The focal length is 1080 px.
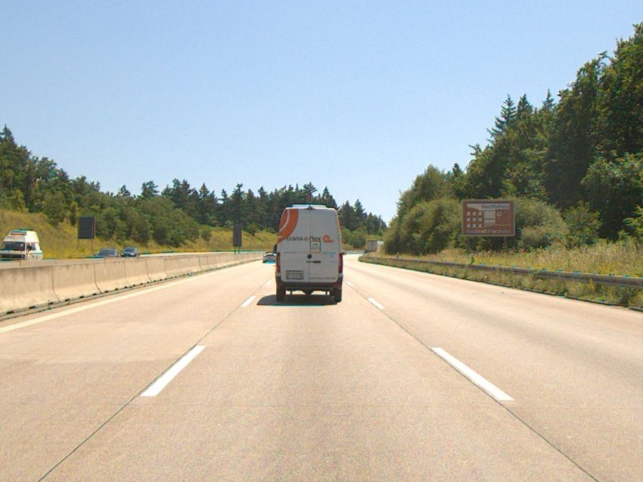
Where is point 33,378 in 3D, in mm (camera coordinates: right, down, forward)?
(-3267, 1489, 12254)

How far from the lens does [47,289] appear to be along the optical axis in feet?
94.2

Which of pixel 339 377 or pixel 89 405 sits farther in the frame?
pixel 339 377

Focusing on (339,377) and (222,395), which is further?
(339,377)

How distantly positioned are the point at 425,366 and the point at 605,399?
328cm

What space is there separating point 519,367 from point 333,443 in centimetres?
597

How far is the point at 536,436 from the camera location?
8.73 meters

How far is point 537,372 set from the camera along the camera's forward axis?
43.5ft

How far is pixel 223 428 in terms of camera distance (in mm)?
9065

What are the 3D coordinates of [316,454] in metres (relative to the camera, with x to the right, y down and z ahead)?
(-0.04, 1.49, 7.89)

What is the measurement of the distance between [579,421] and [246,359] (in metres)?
6.06

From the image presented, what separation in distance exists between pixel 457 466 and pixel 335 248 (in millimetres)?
21913

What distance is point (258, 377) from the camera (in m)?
12.6

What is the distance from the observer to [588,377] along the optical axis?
12832 millimetres

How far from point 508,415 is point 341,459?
2.56m

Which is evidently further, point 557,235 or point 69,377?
point 557,235

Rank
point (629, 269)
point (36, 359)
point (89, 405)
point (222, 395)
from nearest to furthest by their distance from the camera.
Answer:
1. point (89, 405)
2. point (222, 395)
3. point (36, 359)
4. point (629, 269)

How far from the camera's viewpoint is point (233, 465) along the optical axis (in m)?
7.59

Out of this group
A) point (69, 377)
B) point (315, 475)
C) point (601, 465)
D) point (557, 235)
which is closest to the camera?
point (315, 475)

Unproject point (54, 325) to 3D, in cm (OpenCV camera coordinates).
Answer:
(-510, 154, 2059)

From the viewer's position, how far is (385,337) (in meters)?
18.6

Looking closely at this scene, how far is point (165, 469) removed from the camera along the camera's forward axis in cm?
734

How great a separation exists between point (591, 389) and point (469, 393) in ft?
4.58
